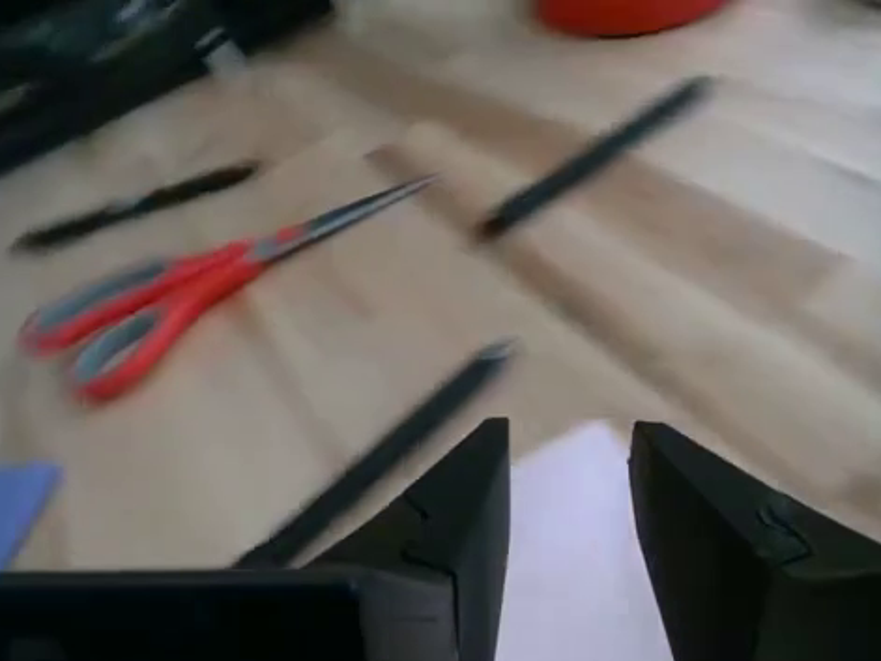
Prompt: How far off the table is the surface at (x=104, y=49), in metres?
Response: 0.032

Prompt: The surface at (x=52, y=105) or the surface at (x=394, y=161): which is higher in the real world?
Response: surface at (x=52, y=105)

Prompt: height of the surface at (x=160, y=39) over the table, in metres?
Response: 0.027

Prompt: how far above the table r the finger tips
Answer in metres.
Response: 0.073

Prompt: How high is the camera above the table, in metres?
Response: 0.168

